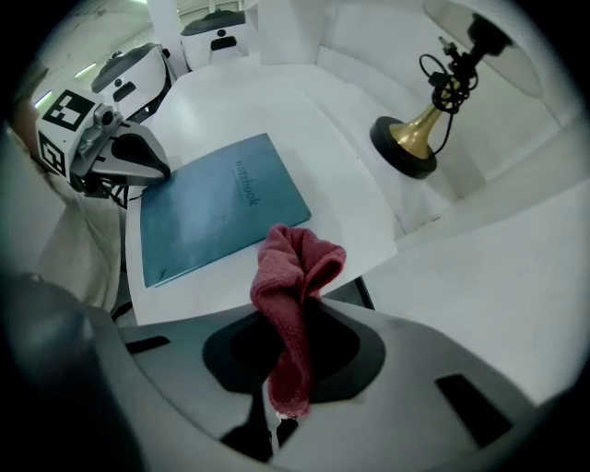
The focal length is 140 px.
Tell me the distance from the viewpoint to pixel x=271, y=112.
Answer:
8.4 inches
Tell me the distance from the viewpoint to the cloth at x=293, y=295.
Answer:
3.6 inches
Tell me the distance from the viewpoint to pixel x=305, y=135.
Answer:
7.8 inches
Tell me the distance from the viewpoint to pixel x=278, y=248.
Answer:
4.3 inches
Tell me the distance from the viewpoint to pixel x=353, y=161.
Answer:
7.5 inches
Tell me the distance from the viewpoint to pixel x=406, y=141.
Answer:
6.4 inches
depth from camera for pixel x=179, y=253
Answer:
5.1 inches
